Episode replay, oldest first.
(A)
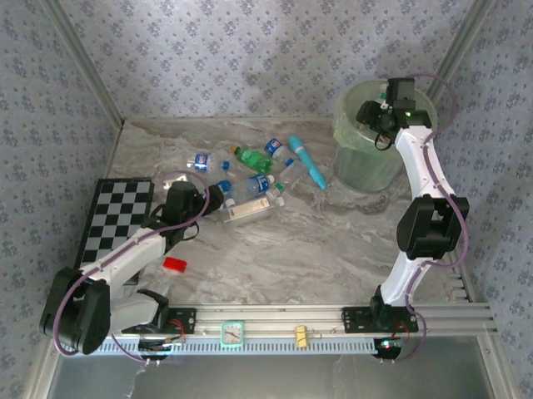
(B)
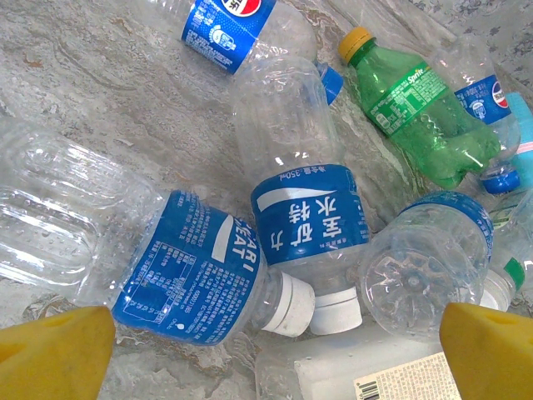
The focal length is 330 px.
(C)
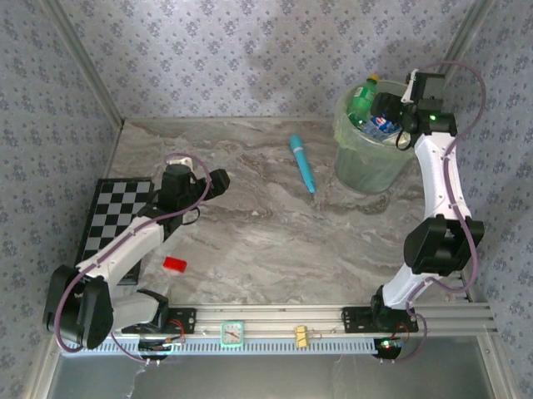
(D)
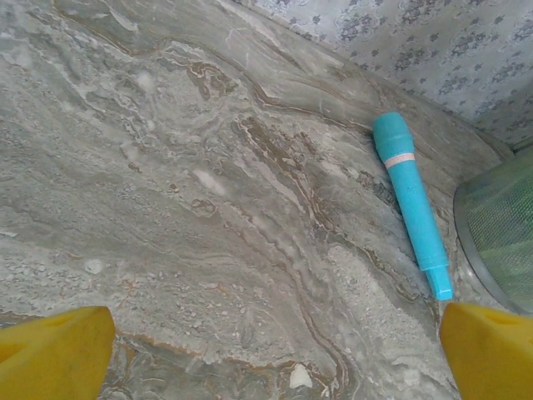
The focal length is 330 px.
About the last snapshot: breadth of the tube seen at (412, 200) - 3.6 centimetres
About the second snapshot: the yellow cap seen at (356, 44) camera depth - 28.0 centimetres
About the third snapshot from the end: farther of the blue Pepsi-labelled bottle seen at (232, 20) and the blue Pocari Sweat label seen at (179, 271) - The blue Pepsi-labelled bottle
